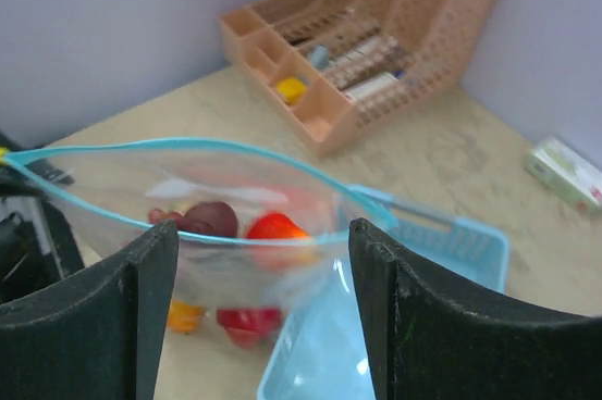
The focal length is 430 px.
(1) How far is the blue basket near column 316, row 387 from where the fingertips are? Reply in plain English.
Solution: Measured from the fingertips, the blue basket near column 316, row 387 is 42.2 centimeters away.
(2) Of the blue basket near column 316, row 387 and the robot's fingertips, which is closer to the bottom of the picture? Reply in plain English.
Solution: The blue basket near column 316, row 387 is closer to the bottom edge than the robot's fingertips.
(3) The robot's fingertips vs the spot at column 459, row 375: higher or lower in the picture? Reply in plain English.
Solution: In the picture, the robot's fingertips appear higher than the spot at column 459, row 375.
